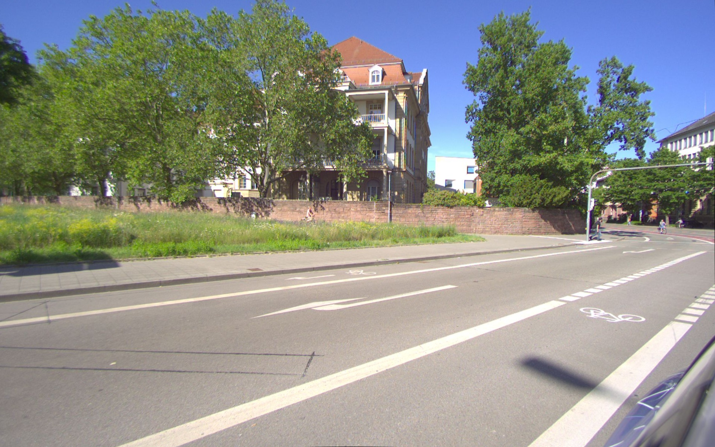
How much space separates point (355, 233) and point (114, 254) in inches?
406

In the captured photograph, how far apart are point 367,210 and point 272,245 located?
57.2 feet

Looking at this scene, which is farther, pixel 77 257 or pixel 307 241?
pixel 307 241

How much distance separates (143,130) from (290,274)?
30492mm

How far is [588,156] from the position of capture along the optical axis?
32.5 m

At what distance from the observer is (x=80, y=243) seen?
10608 millimetres

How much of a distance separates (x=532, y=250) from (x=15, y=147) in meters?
44.6

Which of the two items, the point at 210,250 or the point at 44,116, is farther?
the point at 44,116

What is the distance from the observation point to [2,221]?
39.1 ft

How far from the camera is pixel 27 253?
29.4 feet

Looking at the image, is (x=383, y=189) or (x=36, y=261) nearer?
(x=36, y=261)

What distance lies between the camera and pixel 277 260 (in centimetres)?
1120

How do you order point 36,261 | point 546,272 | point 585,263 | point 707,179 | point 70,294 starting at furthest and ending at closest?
point 707,179, point 585,263, point 546,272, point 36,261, point 70,294

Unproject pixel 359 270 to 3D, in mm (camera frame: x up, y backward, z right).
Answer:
(-1420, -10696, 191)

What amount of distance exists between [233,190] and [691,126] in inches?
3701

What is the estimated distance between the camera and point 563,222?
34.2 meters

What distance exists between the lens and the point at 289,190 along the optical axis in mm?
45830

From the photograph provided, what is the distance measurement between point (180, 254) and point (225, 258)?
4.34 feet

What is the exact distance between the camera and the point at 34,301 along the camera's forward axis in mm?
6389

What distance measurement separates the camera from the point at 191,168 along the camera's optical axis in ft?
115

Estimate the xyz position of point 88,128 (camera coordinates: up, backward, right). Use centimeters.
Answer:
(817, -3455, -2472)

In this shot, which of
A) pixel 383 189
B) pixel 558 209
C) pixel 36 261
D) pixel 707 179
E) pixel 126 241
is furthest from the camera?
pixel 707 179

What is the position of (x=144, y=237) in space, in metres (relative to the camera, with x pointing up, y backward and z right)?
(-0.56, -11.89, -6.70)
